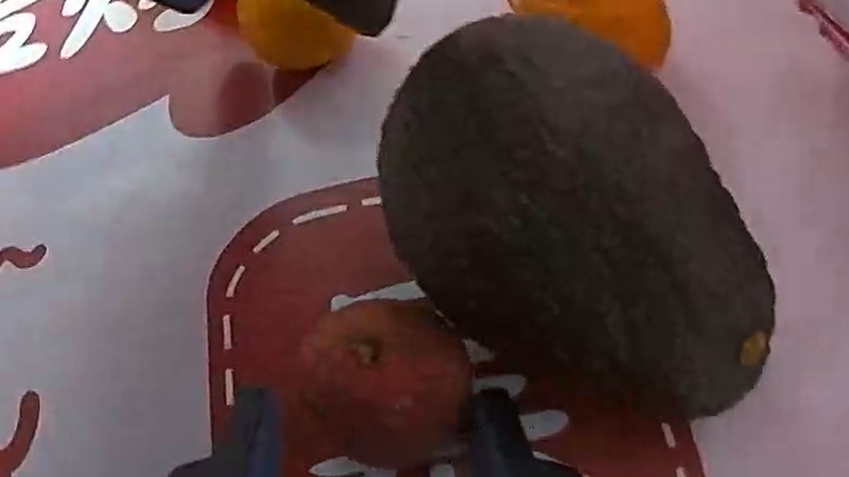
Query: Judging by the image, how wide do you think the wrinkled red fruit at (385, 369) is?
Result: 30 mm
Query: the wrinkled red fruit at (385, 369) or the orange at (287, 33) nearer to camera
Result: the wrinkled red fruit
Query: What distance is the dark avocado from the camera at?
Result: 99 mm
